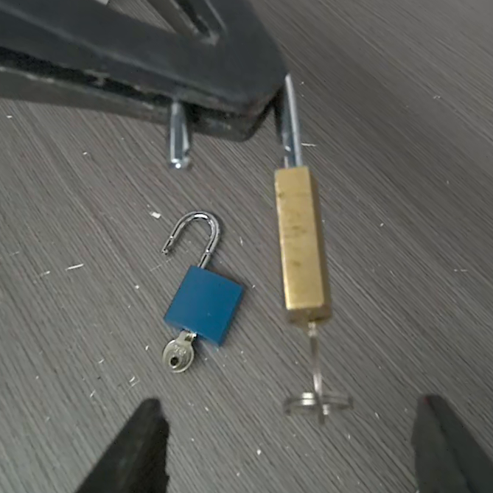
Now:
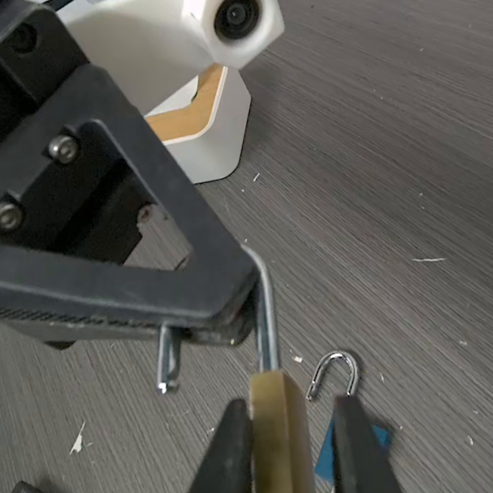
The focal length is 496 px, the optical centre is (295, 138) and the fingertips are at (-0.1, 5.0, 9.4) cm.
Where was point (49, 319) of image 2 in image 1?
[6, 62]
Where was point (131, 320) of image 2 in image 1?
[139, 86]
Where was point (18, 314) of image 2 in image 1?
out of view
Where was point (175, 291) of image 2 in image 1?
[207, 66]
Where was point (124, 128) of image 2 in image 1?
out of view
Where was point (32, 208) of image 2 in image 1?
out of view
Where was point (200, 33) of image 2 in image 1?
out of view
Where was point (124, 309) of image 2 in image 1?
[144, 70]
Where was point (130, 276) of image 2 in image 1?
[150, 35]
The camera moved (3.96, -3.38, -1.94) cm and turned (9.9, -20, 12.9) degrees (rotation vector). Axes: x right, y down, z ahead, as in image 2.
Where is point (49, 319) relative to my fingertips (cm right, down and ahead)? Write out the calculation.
In image 1: (6, 62)
Lens distortion: small, but non-square pixels can throw off triangulation
Depth by eye ~ 13.1 cm
Right of the camera ~ -6.5 cm
Down from the camera ~ 4.5 cm
From the fingertips = (right, down, depth) - fingertips = (-6.5, 4.5, 13.1) - (-0.1, 5.0, 9.4) = (-6.4, -0.5, 3.7) cm
Would the fingertips close on that exact spot? no
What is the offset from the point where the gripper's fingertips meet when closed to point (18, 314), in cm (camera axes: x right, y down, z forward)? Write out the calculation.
In image 1: out of view, so can't triangulate
Depth by eye ~ 13.3 cm
Right of the camera ~ -7.4 cm
Down from the camera ~ 4.4 cm
From the fingertips = (right, down, depth) - fingertips = (-7.4, 4.4, 13.3) - (-0.1, 5.0, 9.4) = (-7.3, -0.6, 3.9) cm
Would the fingertips close on that exact spot? no
